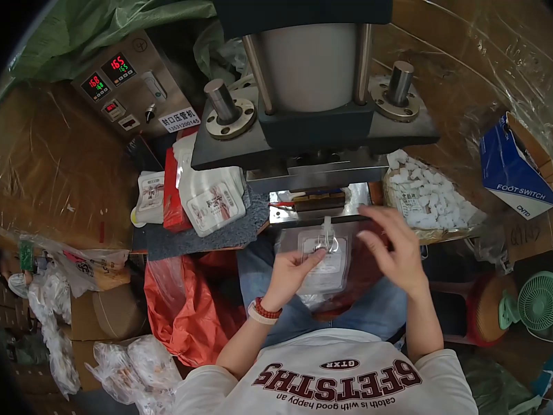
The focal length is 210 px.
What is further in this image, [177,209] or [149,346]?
[149,346]

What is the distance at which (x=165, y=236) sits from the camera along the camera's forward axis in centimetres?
50.0

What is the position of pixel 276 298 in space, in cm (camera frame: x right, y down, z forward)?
(-0.3, 15.1, 33.1)

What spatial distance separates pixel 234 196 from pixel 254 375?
1.173 ft

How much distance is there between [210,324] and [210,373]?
32.5cm

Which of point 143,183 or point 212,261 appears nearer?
point 143,183

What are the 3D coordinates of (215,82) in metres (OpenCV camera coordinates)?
(-0.058, -0.114, 0.165)

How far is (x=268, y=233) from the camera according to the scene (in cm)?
70.7

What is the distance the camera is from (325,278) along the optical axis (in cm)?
36.0

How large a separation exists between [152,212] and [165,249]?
10.3 cm

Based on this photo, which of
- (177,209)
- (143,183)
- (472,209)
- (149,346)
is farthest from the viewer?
(149,346)

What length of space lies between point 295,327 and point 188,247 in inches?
13.34

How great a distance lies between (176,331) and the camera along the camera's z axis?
1.634 ft

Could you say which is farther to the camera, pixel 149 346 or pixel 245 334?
pixel 149 346

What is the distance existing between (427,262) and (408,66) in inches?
45.02

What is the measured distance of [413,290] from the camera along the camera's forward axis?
0.232 metres

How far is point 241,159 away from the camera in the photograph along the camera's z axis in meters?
0.193

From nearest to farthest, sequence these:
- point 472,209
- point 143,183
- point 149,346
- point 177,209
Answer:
point 472,209
point 177,209
point 143,183
point 149,346

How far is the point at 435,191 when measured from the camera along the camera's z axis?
36.4 cm

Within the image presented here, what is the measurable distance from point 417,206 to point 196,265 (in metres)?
0.642

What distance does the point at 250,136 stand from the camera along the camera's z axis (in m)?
0.196

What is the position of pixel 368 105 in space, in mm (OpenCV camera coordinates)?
(71, -82, 144)

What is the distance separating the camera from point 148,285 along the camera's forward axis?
67.0cm
